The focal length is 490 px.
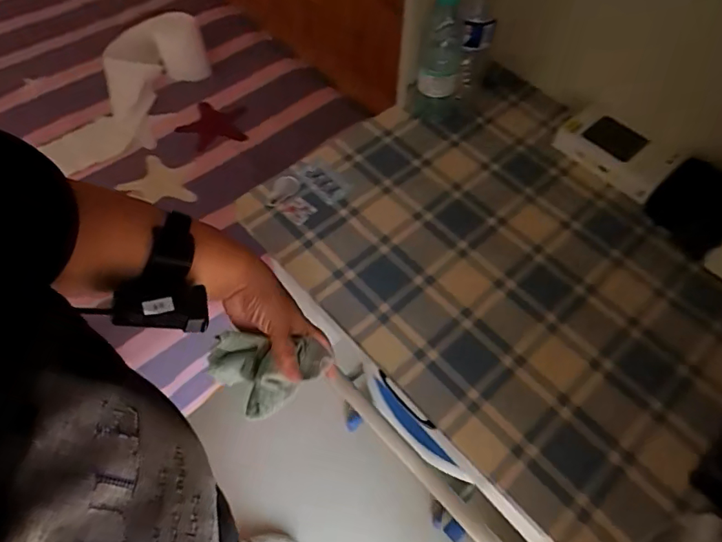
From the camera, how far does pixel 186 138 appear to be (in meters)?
1.20

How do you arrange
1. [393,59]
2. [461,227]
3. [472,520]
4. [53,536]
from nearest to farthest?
[53,536] < [472,520] < [461,227] < [393,59]

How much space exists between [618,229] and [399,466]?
785 mm

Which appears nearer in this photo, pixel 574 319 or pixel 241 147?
pixel 574 319

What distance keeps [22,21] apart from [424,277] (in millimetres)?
1659

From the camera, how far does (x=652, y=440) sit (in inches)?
22.00

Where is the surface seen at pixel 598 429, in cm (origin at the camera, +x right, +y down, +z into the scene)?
(28.1, 18.6, 57.2)

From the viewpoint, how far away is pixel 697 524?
19.49 inches

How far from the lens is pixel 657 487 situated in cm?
53.7

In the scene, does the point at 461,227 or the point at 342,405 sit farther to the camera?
the point at 342,405

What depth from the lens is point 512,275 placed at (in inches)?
27.20

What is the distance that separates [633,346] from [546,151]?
0.34 m

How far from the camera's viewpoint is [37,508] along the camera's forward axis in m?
0.20

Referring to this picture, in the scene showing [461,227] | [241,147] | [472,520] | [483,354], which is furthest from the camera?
[241,147]

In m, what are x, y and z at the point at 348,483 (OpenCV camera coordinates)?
(-0.029, 0.529, 1.228)

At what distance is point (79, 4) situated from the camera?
5.180 feet

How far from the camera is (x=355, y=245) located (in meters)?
0.72

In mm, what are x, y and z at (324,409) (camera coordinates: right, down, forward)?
(-93, 360, 1289)

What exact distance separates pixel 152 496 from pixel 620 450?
51.6cm

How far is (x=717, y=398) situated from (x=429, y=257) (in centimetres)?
39.4

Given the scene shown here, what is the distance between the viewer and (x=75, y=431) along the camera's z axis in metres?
0.23

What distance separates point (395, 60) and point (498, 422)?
3.638ft

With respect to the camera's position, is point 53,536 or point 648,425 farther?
point 648,425
